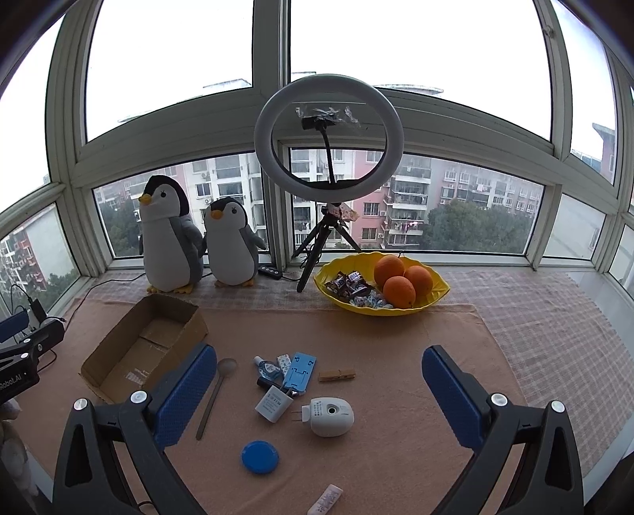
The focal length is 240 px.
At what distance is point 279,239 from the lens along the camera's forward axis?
60.3 cm

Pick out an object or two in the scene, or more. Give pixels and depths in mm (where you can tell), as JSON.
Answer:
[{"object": "blue round lid", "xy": [259, 456], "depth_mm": 253}, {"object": "empty open cardboard box", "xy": [144, 344], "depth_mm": 411}, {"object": "wooden clothespin", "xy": [337, 374], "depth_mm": 374}, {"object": "small blue-capped bottle", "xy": [266, 366], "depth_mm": 382}, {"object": "white charger", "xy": [273, 408], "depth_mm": 308}, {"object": "white tube", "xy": [325, 500]}]

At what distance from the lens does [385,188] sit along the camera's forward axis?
600mm

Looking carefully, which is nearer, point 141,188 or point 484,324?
point 484,324

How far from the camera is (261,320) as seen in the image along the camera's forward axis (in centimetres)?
49.7

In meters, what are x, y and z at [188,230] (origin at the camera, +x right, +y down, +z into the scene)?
(-0.320, -0.109, 0.535)

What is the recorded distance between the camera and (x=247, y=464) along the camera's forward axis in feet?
0.793

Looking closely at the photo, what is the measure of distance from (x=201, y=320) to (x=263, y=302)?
0.157 meters

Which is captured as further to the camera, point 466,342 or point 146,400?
point 466,342

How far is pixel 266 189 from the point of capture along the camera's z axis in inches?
21.45

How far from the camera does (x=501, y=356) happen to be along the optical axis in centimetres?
37.5

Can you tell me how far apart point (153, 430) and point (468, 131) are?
2.222 feet

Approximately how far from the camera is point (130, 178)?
0.544 meters

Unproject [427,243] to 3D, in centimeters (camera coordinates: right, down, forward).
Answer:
(33.1, -9.5, 68.6)

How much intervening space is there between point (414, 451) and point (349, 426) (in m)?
0.108

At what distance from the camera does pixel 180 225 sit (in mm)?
522

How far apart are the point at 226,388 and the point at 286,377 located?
0.347 feet
